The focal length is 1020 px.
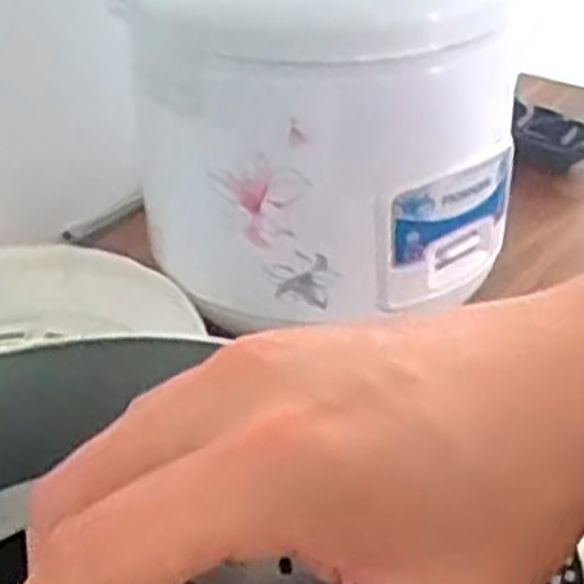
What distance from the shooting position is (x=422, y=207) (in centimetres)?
50.7

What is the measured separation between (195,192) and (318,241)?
0.07 meters

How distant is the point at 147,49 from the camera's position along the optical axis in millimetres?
505

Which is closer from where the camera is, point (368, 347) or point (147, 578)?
point (147, 578)

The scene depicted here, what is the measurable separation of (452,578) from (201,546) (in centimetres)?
5.4

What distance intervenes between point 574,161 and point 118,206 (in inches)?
13.40

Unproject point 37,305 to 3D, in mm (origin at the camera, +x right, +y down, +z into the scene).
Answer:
(-147, 8, 594)

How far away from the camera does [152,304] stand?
575 millimetres

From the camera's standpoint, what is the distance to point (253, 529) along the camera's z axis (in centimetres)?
20.7

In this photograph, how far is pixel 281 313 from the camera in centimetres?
53.9

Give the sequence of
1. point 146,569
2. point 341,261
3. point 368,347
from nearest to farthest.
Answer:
point 146,569, point 368,347, point 341,261

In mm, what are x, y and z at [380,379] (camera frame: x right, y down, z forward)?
(19, 19, 221)

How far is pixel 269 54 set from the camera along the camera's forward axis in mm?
460

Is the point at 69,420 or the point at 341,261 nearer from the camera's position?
the point at 69,420

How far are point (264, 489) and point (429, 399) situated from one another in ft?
0.14

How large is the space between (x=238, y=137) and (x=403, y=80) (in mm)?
84

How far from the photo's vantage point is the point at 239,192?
0.50 meters

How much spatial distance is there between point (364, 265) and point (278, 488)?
0.32 m

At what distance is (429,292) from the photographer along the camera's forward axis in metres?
0.54

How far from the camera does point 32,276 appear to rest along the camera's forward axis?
598mm

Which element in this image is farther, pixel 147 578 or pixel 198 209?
pixel 198 209

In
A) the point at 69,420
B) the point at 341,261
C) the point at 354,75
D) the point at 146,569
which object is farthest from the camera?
the point at 341,261

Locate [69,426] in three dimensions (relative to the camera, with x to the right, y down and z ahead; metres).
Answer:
(-0.075, 0.045, 0.349)
